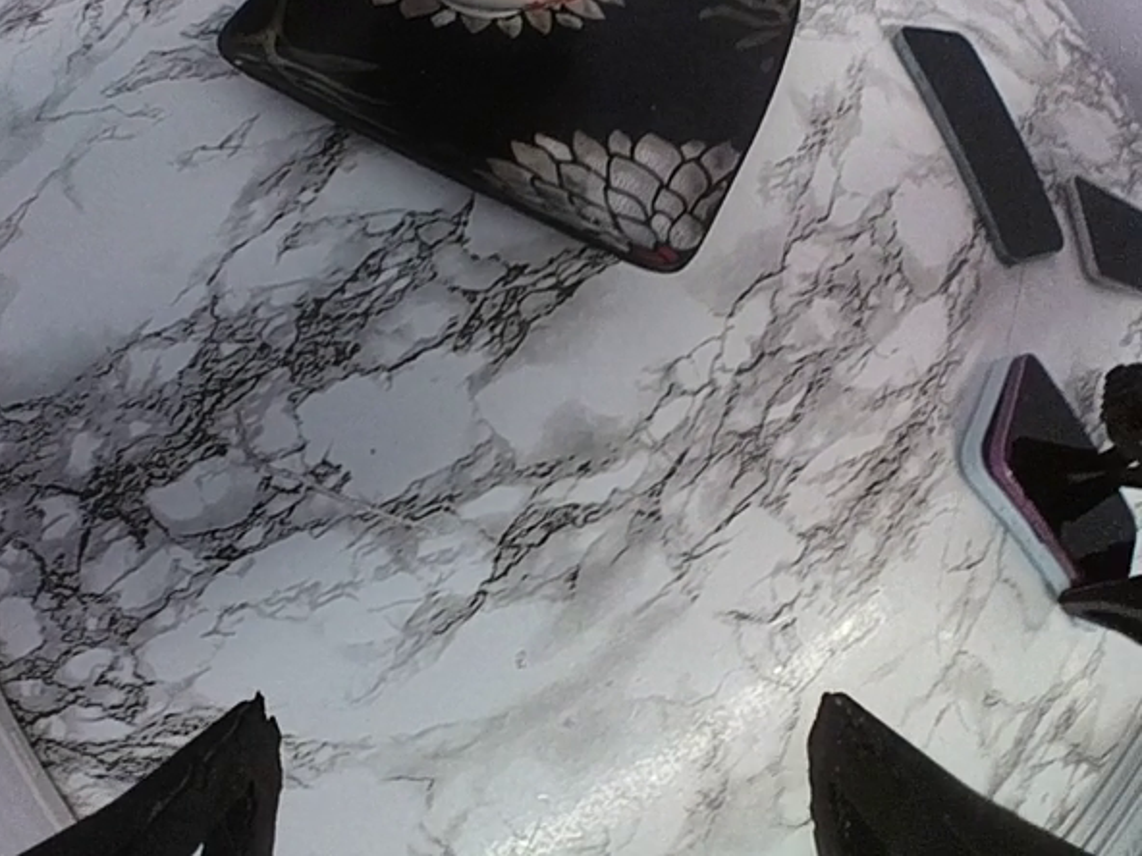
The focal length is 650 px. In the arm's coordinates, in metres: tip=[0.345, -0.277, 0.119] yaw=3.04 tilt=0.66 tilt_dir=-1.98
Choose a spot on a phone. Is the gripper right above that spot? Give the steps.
Phone: pixel (955, 85)
Spot straight below the gripper: (466, 640)
Gap right in the image ≈ 0.263 m
Gap up in the image ≈ 0.262 m
Image right, in the arm's axes = (cos(yaw), sin(yaw)) = (cos(3.04), sin(3.04)) = (-0.995, 0.101)
Image up, in the arm's axes = (-sin(yaw), cos(yaw)) = (-0.101, -0.995)
Move = gap right × image right + gap up × image up = 0.263 × (-0.995, 0.101) + 0.262 × (-0.101, -0.995) = (-0.288, -0.234) m
New position = tip + move = (0.345, -0.277) + (-0.288, -0.234) = (0.057, -0.511) m
Length of the move = √((-0.288)² + (-0.234)²) = 0.371 m
Lined up (within 0.02 m)? 0.371 ≥ 0.02, so no
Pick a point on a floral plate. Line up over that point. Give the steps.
Floral plate: pixel (604, 112)
Spot straight below the gripper: (466, 640)
Gap right in the image ≈ 0.049 m
Gap up in the image ≈ 0.188 m
Image right, in the arm's axes = (cos(yaw), sin(yaw)) = (cos(3.04), sin(3.04)) = (-0.995, 0.101)
Image up, in the arm's axes = (-sin(yaw), cos(yaw)) = (-0.101, -0.995)
Move = gap right × image right + gap up × image up = 0.049 × (-0.995, 0.101) + 0.188 × (-0.101, -0.995) = (-0.068, -0.182) m
New position = tip + move = (0.345, -0.277) + (-0.068, -0.182) = (0.277, -0.459) m
Length of the move = √((-0.068)² + (-0.182)²) = 0.194 m
Lined up before moving (within 0.02 m)? 0.194 ≥ 0.02, so no
